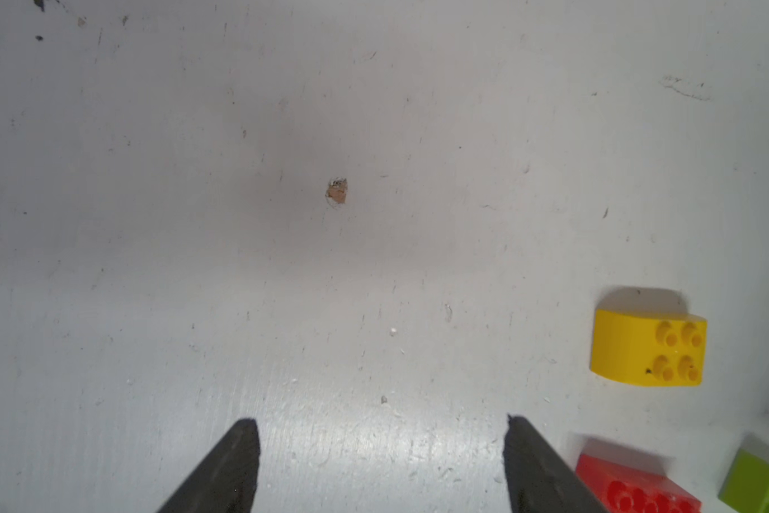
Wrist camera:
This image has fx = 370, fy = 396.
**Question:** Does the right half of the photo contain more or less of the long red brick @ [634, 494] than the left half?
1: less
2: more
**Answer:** 2: more

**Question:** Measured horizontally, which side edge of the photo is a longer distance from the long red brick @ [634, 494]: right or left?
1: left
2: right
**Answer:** 1: left

